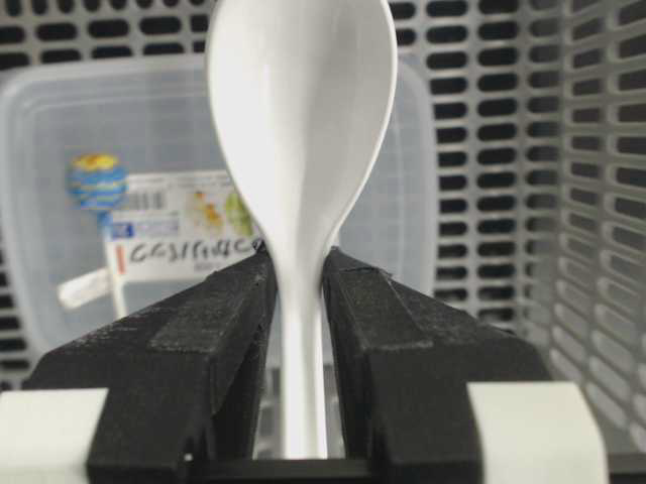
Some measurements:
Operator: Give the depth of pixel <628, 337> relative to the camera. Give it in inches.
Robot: ~13 in.
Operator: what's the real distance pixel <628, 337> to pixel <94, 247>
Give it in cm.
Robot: ~28 cm.
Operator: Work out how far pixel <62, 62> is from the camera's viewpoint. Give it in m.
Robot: ~0.37 m.
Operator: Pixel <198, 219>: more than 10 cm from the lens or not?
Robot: Yes.
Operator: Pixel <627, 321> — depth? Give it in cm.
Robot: ~33 cm.
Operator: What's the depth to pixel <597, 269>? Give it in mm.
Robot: ~350 mm.
